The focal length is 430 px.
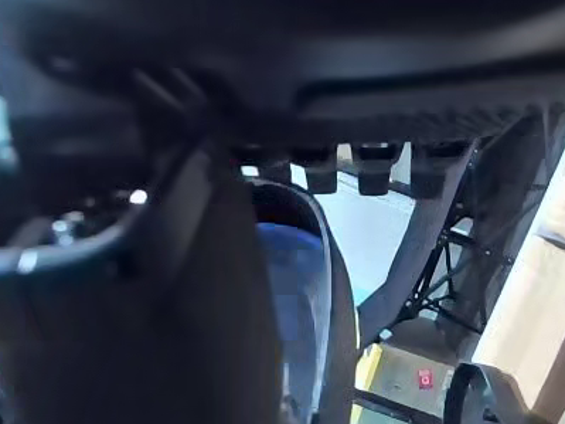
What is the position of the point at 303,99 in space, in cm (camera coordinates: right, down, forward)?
(0.3, -1.6, 6.1)

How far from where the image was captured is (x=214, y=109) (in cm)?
6.2

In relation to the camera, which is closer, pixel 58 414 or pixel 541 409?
pixel 58 414

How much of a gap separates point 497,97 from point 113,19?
5.0cm

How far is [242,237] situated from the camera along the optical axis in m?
0.072

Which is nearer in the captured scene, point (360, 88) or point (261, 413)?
point (360, 88)

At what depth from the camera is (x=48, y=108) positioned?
6.0 centimetres

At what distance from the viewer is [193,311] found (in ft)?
0.205

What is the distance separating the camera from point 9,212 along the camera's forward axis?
2.48 inches

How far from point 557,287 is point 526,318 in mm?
45

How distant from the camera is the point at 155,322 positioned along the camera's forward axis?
0.193ft

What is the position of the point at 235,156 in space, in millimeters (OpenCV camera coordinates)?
(-8, -9, 71)

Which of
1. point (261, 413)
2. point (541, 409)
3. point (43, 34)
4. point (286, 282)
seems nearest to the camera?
point (43, 34)

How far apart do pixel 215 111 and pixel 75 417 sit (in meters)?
0.050

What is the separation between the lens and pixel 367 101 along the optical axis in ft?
0.201

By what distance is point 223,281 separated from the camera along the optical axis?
0.067m

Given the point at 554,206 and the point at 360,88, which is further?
the point at 554,206

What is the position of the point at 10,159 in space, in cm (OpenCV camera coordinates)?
(-3.9, -0.7, 6.4)

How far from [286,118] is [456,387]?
0.439 meters

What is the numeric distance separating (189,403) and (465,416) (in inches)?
15.67

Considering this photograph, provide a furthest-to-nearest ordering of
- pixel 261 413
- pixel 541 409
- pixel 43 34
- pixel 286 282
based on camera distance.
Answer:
pixel 541 409
pixel 286 282
pixel 261 413
pixel 43 34

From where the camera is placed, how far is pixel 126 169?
0.208 ft
